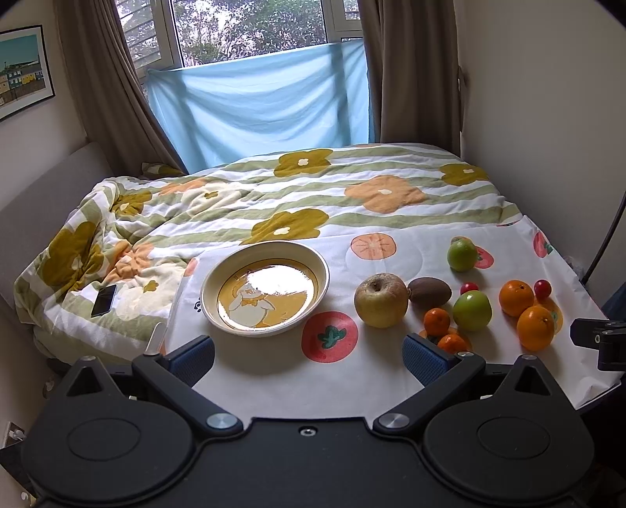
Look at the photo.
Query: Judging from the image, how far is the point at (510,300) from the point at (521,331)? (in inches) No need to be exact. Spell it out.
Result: Two inches
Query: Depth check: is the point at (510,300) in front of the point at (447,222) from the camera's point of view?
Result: Yep
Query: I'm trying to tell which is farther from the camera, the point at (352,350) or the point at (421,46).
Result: The point at (421,46)
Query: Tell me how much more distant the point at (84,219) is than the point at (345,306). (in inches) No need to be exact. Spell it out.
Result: Sixteen inches
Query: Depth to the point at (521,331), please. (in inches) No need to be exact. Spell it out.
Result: Twelve inches
